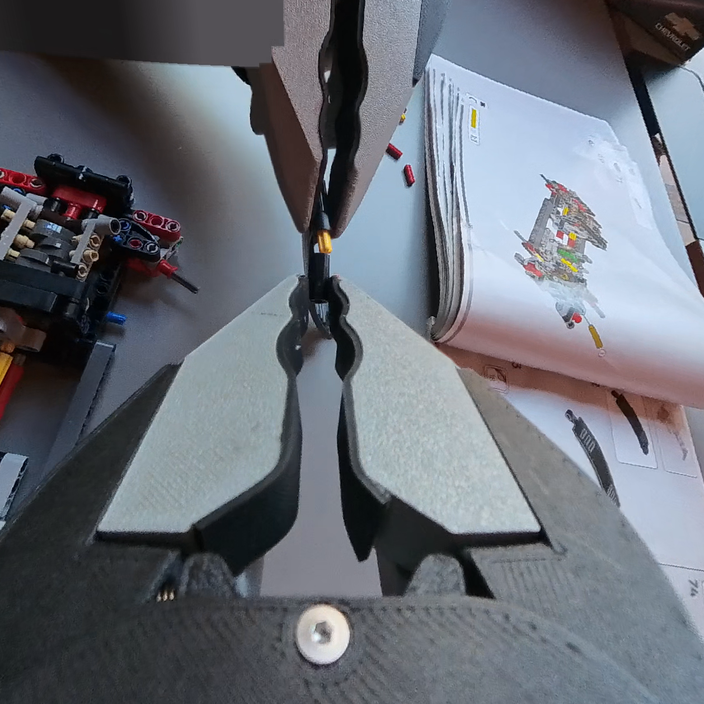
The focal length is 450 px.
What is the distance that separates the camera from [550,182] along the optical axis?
35.8 cm

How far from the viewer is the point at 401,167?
12.69 inches

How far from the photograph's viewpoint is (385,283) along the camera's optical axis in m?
0.282

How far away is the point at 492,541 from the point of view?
0.067 metres

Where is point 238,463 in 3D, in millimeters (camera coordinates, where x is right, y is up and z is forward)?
(-19, -18, 74)

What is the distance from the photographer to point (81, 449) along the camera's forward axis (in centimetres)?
7.4

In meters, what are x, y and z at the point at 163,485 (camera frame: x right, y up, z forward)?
(-0.030, -0.021, 0.070)

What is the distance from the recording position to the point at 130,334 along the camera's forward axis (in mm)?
217

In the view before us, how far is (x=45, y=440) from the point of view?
190mm

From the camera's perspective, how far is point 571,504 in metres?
0.073

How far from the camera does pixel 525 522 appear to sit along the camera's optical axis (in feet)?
0.227

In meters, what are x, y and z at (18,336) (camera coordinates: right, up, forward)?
(-0.137, 0.007, 0.174)

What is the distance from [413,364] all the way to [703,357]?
27.3 cm

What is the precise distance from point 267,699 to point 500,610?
27mm

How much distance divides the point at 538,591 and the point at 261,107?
15.6cm
